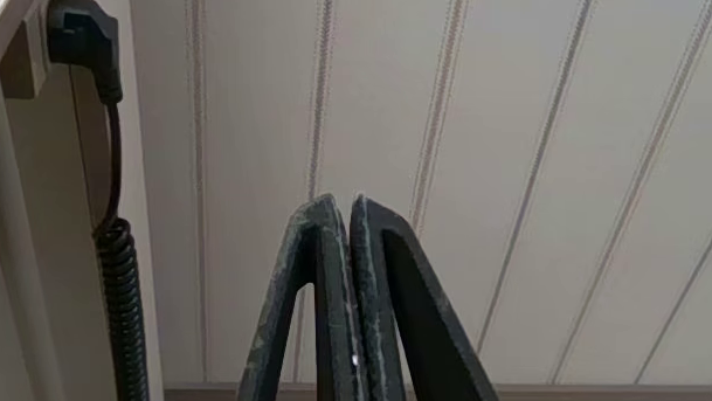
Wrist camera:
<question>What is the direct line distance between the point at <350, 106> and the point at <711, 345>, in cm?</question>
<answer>66.4</answer>
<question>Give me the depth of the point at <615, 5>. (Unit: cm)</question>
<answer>77.0</answer>
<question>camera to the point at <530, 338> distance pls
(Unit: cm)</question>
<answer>109.6</answer>
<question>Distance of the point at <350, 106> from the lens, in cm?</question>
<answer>83.4</answer>
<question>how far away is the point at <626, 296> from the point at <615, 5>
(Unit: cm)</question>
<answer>43.6</answer>
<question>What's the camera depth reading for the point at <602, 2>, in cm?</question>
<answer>76.8</answer>
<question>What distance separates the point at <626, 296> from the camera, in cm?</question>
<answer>104.6</answer>
